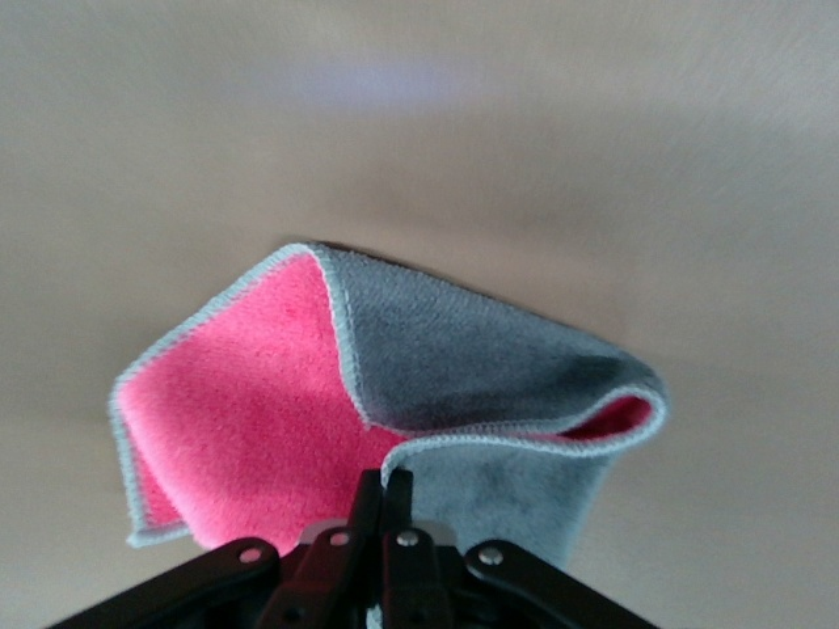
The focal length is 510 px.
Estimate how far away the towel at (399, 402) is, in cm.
16.5
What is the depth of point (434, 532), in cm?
14.2
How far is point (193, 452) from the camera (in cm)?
16.4
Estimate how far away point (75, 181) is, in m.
0.15
